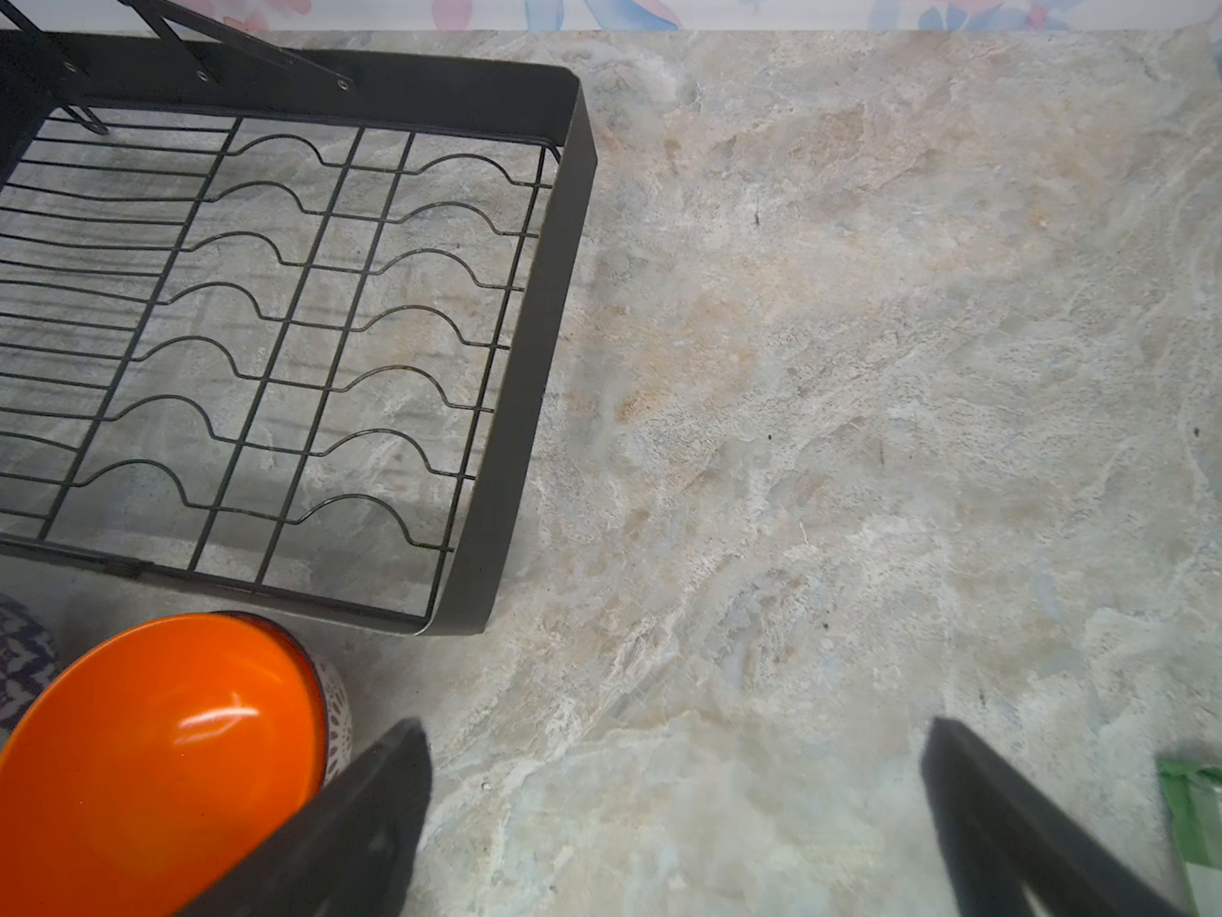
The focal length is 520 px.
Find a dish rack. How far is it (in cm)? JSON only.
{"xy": [273, 245], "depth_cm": 33.5}
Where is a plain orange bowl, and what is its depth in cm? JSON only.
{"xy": [164, 755], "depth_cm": 22.6}
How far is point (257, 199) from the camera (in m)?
0.35
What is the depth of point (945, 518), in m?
0.28
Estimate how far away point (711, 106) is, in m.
0.37
